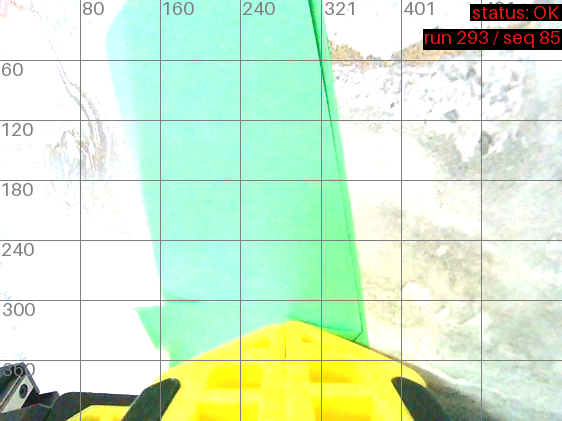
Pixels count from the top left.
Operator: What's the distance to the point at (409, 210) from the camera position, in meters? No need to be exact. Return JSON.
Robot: {"estimate_m": 0.06}
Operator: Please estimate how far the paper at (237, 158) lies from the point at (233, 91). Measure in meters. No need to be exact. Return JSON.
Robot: {"estimate_m": 0.02}
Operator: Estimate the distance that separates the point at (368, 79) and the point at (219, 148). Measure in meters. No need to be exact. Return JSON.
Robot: {"estimate_m": 0.05}
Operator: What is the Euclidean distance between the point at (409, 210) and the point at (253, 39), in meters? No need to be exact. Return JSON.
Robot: {"estimate_m": 0.05}
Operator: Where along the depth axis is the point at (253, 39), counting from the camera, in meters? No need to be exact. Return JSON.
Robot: {"estimate_m": 0.08}
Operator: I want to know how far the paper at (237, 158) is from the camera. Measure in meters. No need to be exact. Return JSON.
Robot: {"estimate_m": 0.10}
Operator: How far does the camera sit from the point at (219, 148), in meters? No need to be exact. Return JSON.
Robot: {"estimate_m": 0.10}
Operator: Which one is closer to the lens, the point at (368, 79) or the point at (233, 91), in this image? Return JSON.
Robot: {"estimate": "point at (368, 79)"}
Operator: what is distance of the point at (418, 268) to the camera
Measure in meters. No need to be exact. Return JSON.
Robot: {"estimate_m": 0.07}
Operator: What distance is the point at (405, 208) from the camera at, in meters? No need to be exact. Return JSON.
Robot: {"estimate_m": 0.07}
